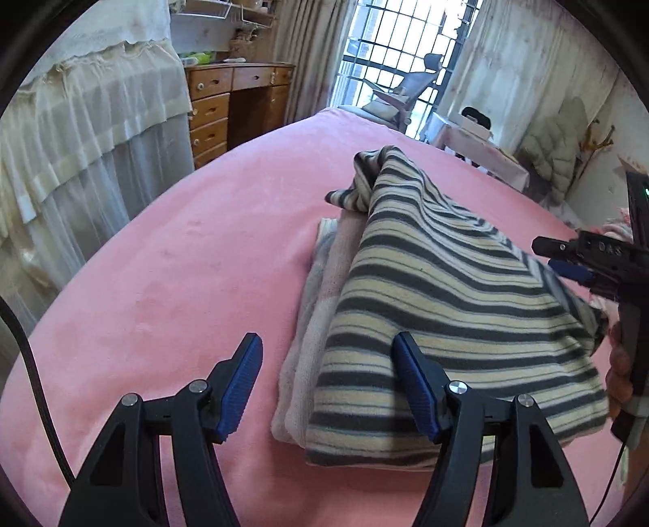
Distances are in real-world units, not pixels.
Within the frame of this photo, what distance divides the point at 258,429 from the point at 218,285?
154mm

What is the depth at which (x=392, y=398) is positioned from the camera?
0.295ft

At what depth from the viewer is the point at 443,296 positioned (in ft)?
0.443

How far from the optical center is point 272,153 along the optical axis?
1.621 ft

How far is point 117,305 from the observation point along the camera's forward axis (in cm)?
19.9

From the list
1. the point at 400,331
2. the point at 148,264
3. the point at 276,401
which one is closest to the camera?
the point at 400,331

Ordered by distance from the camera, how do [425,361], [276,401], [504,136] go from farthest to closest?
[504,136], [276,401], [425,361]

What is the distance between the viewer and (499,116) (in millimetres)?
1368

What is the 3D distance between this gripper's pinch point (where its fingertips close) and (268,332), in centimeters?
12.6

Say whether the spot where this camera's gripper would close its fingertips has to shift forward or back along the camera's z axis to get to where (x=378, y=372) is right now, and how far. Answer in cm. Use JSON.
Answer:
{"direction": "back", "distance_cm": 3.5}

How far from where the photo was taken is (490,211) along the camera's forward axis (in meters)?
0.648

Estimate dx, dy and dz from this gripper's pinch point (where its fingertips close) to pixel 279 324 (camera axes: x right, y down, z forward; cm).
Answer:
(-4.5, 1.6, 12.0)

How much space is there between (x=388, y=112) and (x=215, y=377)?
1864 millimetres

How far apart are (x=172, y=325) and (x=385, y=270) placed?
8.17 inches

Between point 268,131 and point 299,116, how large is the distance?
1.148ft

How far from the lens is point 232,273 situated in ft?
0.894

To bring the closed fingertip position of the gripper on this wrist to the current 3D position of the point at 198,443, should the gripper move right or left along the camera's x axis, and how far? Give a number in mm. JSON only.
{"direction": "left", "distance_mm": 33}

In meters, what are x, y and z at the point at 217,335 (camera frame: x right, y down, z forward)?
(-0.103, 0.059, 0.224)

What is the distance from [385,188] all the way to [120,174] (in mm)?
886

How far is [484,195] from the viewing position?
0.741 meters

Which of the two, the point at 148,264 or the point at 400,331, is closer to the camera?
the point at 400,331

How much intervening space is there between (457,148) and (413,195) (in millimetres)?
1471

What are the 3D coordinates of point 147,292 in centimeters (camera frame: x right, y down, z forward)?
(-19.0, 1.8, 22.2)

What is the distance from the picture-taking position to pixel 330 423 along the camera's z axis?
86 millimetres

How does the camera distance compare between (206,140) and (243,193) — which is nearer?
(243,193)

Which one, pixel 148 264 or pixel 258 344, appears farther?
pixel 148 264

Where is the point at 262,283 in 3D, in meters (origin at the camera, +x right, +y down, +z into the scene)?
(-0.069, 0.009, 0.277)
